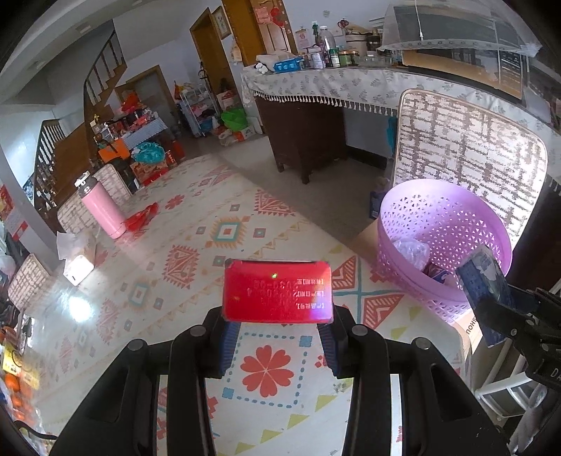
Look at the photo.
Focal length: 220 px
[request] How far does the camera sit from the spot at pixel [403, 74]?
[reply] 0.536 m.
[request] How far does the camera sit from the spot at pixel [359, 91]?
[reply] 0.756 m.
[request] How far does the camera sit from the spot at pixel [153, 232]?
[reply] 0.403 m.
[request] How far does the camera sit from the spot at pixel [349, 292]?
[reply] 0.219 m.
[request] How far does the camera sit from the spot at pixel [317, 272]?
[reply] 0.074 m.
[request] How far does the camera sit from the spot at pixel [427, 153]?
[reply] 0.415 m.
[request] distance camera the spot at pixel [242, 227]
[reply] 0.336 m.
